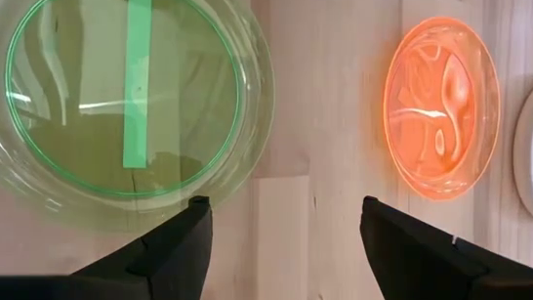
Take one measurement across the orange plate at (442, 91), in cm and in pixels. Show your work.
Real size ~ 16.8 cm
Opposite edges: (442, 18), (442, 199)
Size in the image = 199 - 18 = 181 px
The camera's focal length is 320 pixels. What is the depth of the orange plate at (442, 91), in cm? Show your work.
Depth = focal length * real size / size in the image = 320 * 16.8 / 181 = 29.7 cm
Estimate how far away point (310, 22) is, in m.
0.227
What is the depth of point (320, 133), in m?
0.234
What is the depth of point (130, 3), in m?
0.174
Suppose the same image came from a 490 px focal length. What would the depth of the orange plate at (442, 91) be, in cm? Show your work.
Depth = focal length * real size / size in the image = 490 * 16.8 / 181 = 45.5 cm
